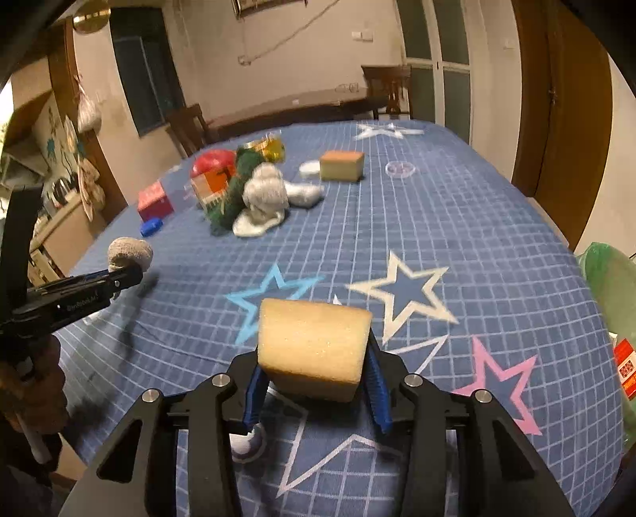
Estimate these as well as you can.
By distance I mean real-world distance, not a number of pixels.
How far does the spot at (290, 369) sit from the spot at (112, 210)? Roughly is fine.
Approximately 70 in.

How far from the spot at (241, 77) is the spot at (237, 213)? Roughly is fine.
Around 92 in, point to point.

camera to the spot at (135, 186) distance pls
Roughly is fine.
Approximately 49 in.

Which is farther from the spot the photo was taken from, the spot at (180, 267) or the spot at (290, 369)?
The spot at (180, 267) is further.

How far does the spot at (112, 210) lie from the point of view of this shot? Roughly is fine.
46 in from the camera.

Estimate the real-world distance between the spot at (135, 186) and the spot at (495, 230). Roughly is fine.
72 in

